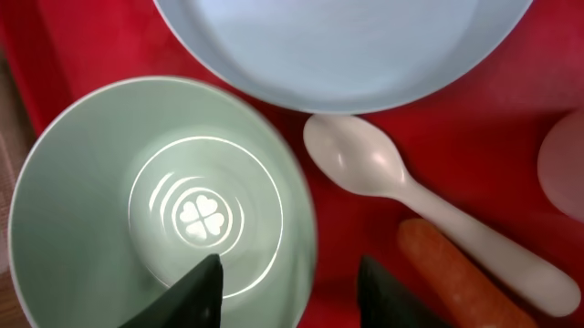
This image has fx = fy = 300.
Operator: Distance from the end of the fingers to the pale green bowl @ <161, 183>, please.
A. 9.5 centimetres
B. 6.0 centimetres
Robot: A
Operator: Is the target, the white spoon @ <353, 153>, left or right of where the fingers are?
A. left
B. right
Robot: B
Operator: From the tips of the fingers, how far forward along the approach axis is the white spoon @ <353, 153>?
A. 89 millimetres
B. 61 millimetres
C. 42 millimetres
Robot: B
